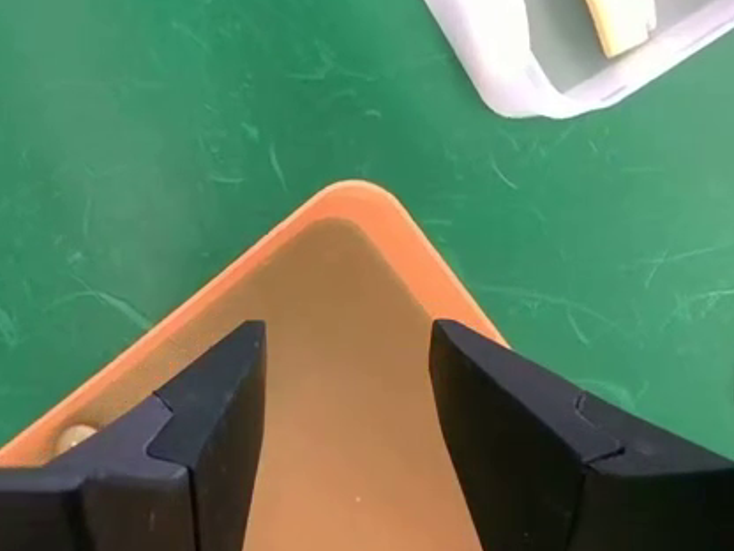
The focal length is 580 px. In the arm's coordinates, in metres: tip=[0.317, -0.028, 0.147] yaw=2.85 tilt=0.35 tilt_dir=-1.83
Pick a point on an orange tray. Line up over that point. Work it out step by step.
Orange tray: pixel (353, 320)
Where the gripper would land: (336, 297)
Offset right in the image: about 0.008 m
Offset up in the image: about -0.010 m
Image right, in the arm's axes = (cos(yaw), sin(yaw)) = (cos(2.85), sin(2.85)) = (-0.958, 0.287)
Image up, in the arm's axes = (-sin(yaw), cos(yaw)) = (-0.287, -0.958)
Move = offset right * image right + offset up * image up = 0.008 * (-0.958, 0.287) + (-0.010) * (-0.287, -0.958) = (-0.005, 0.012) m
Goal = tip + move = (0.317, -0.028) + (-0.005, 0.012) = (0.312, -0.016) m
Distance to move = sqrt((-0.005)^2 + 0.012^2) = 0.013 m
Already lined up (within 0.02 m)? 0.013 < 0.02, so yes
